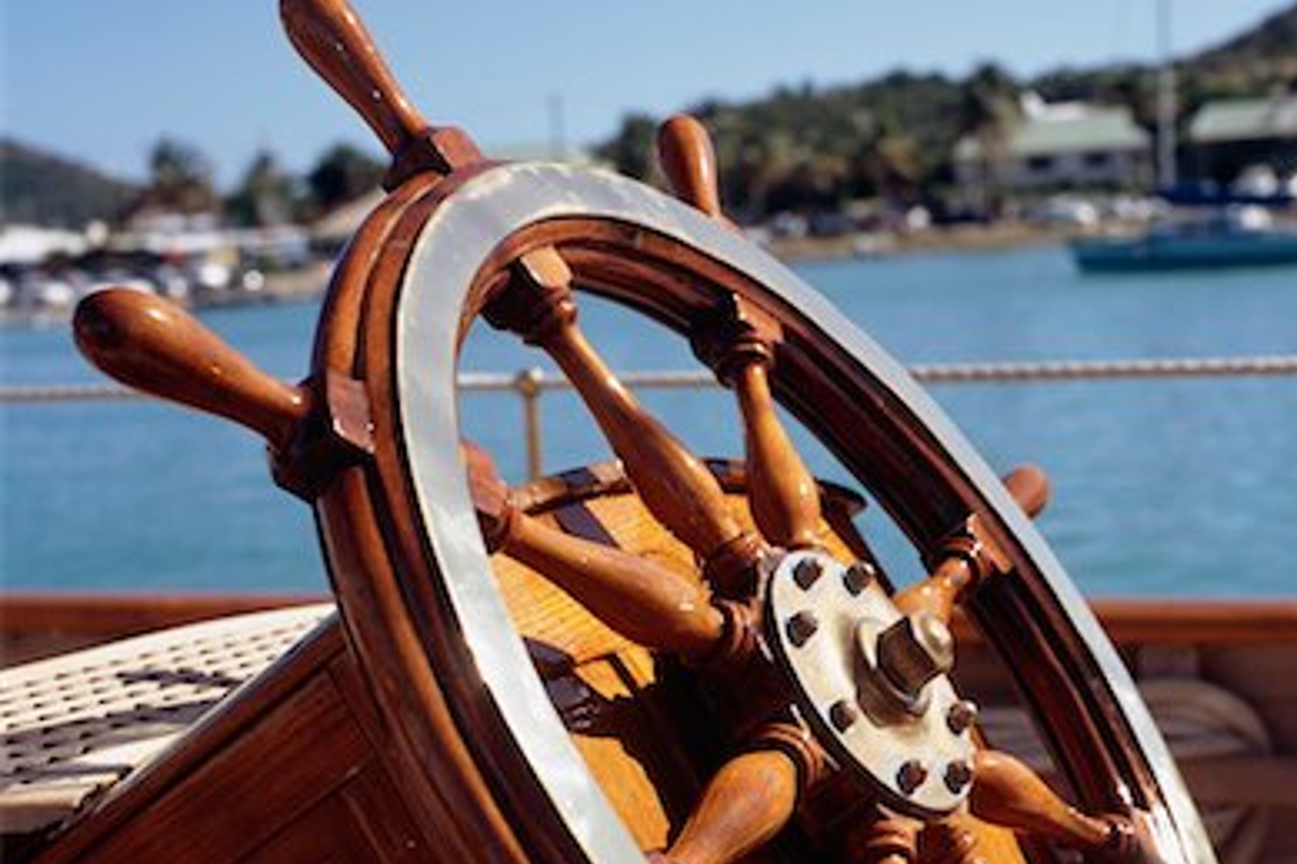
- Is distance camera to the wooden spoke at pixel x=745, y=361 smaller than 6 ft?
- No
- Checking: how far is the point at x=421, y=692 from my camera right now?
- Roughly 6.4 ft
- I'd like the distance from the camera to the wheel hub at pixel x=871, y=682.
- Roughly 7.3 ft
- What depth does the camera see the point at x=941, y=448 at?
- Roughly 8.4 ft
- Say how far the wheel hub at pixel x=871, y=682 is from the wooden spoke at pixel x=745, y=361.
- Roughly 1.0 ft
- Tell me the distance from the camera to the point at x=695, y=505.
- Roughly 7.5 ft
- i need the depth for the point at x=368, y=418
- Roughly 6.7 ft
